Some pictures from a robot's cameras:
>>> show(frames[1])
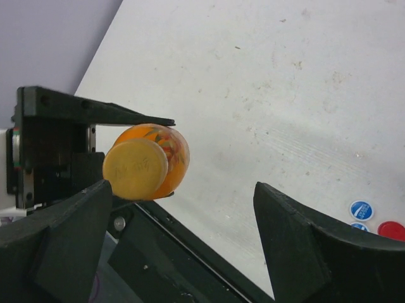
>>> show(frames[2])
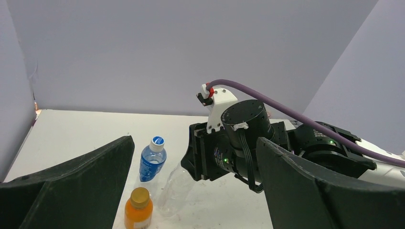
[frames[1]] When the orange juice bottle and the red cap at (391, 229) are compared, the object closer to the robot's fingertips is the orange juice bottle.
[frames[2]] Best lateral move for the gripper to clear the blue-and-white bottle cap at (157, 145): right.
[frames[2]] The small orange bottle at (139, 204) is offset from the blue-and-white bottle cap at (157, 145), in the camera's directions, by 1in to the left, 5in down and 0in back.
